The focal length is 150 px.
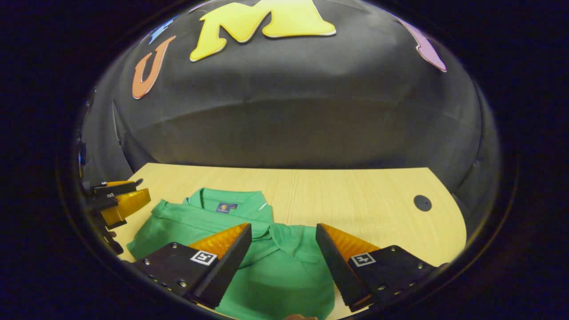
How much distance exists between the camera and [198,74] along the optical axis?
227 millimetres

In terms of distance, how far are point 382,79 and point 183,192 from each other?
0.527 m

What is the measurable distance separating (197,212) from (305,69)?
1.197 ft

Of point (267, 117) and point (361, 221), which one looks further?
point (267, 117)

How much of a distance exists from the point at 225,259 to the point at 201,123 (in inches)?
13.51

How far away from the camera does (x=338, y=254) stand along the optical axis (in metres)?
0.079

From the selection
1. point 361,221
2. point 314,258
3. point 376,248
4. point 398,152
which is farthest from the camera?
point 398,152

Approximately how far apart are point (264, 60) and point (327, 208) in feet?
1.092

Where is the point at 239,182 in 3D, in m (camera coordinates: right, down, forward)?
(-0.104, 0.047, 0.307)

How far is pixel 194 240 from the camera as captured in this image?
0.555 feet

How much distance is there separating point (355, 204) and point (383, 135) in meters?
0.183

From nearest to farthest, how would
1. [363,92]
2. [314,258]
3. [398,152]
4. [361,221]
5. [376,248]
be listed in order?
1. [376,248]
2. [314,258]
3. [361,221]
4. [363,92]
5. [398,152]

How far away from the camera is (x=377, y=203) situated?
0.696ft

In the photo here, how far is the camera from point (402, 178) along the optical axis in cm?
25.4

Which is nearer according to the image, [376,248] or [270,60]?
[376,248]

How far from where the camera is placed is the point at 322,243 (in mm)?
113

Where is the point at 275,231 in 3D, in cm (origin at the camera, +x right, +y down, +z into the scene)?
(-1.4, 10.9, 18.2)

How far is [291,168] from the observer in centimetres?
34.7

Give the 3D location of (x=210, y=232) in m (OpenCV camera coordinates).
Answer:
(-0.125, 0.129, 0.189)

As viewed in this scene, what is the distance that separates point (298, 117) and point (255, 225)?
0.235 m

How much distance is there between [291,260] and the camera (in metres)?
0.148

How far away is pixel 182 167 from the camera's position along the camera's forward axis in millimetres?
386

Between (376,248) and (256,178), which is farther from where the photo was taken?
(256,178)
